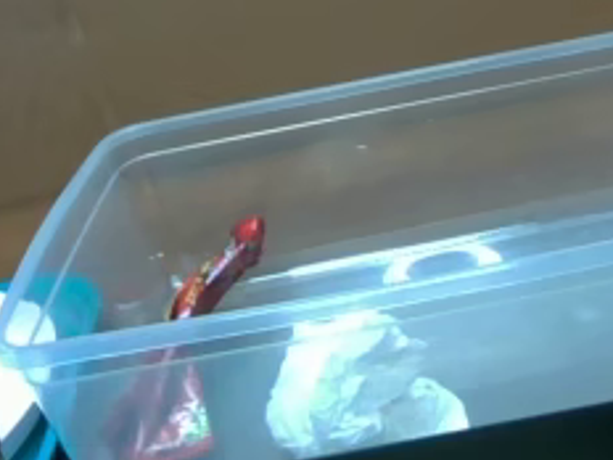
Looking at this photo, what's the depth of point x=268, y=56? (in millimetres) 607
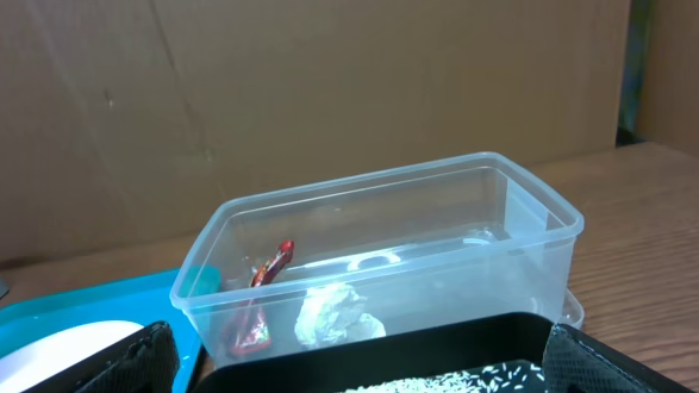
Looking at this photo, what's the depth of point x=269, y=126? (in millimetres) 582
